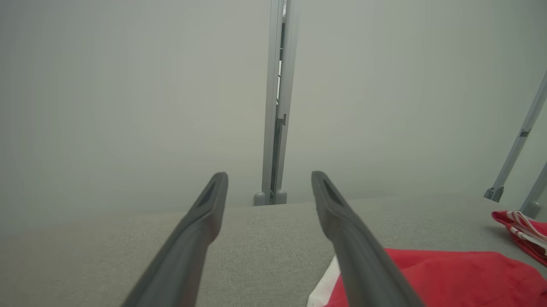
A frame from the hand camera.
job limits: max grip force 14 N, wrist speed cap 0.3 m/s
> How much distance separates the camera from the spot at <125, 154>? In millimeters, please. A rough figure will do.
around 585 mm
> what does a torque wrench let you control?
It lets you tighten a fastener to a specific torque.
> how much farther is the spot at <421, 141> compared to the spot at <312, 238>
In millimeters, please. A rough figure will do.
around 421 mm
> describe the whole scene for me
Two dark gripper fingers point in over a speckled grey surface with a plain pale backdrop behind it. Red fabric with some white lies at the lower right, and there is more red and white fabric at the right edge. Metal poles stand at the back and on the right.
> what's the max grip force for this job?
14 N
> From this vantage point, how far off is the wall @ <107, 85>? In millimeters, please. A rough figure will do.
around 510 mm
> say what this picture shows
A gripper's two dark fingers reach over a grey surface with red and white fabric on the right, in front of a pale backdrop.
> which of the spot at <89, 65> and the spot at <294, 223> does the camera see from farther away
the spot at <89, 65>
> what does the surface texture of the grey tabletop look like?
fine, speckled grey
